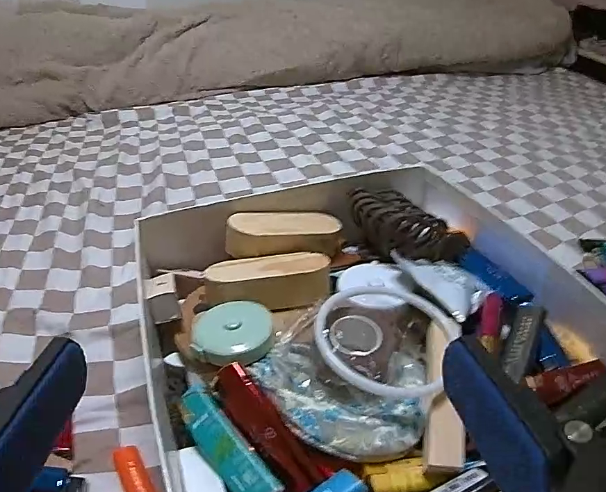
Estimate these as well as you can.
How far is the spot at x=238, y=441 from where the picture was taken, in cm?
19.7
farther from camera: the spot at x=265, y=425 or the spot at x=385, y=488?
spot at x=265, y=425
From the camera's point of view, which is nearer: the spot at x=263, y=150 or the spot at x=179, y=78?
spot at x=263, y=150
Please compare the spot at x=232, y=431 and the spot at x=179, y=350 and say which is nearer to the camera.
spot at x=232, y=431
